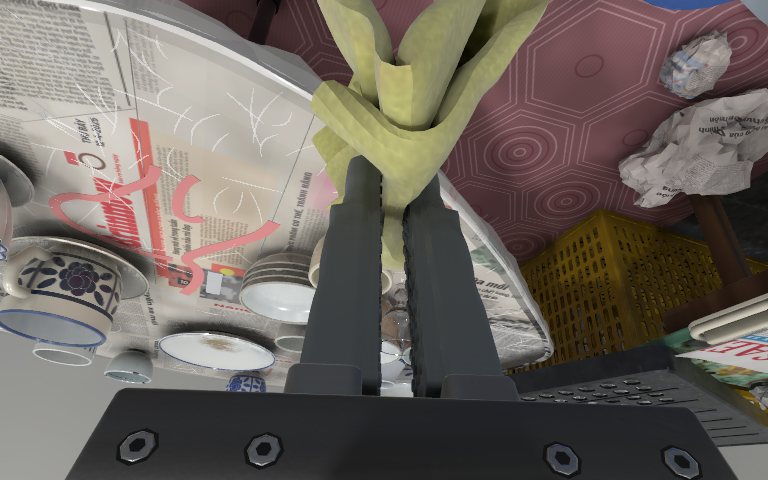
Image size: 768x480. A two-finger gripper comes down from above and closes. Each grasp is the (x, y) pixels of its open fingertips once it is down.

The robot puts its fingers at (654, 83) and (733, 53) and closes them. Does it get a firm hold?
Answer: Yes

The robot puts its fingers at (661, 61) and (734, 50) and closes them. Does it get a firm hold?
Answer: Yes

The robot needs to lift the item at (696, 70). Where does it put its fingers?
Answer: [[655, 79], [735, 40]]

